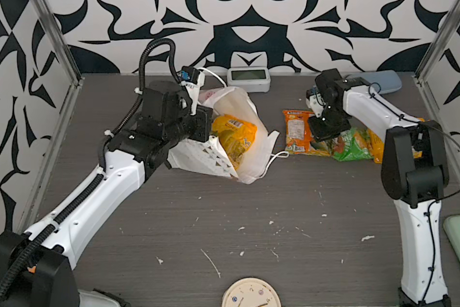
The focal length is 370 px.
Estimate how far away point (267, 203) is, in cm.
94.3
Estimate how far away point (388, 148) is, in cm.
63.2
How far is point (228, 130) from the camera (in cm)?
96.0
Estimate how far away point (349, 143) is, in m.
1.03
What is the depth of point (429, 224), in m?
0.63
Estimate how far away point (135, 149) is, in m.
0.59
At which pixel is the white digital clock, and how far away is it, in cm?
(252, 77), 129.4 cm
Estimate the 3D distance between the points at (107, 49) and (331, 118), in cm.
75.0
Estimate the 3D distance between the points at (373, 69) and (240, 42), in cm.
48.0
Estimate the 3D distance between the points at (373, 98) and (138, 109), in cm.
45.7
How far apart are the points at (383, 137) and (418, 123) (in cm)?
6.5
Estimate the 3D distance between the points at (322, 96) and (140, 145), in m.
0.50
